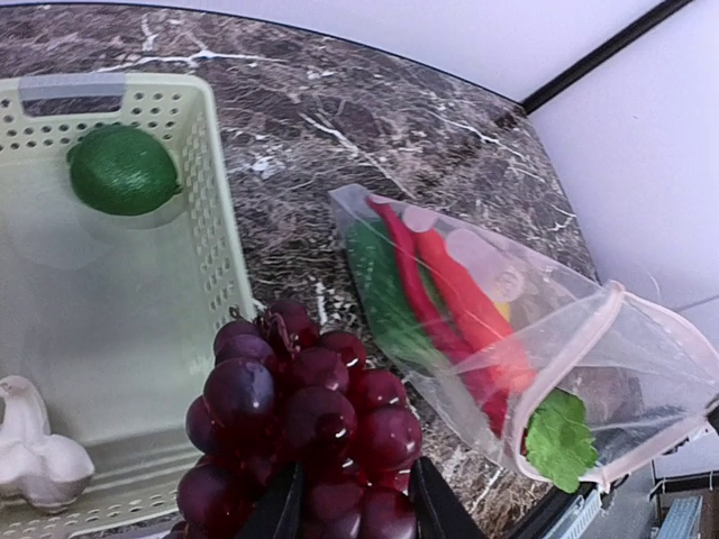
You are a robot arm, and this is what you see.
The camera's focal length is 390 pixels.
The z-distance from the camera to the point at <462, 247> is 26 cm.
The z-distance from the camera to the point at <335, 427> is 9 cm.
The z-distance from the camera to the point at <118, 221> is 26 cm.
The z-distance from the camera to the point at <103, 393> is 22 cm.
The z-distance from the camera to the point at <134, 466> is 21 cm.
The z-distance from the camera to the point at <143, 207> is 25 cm.
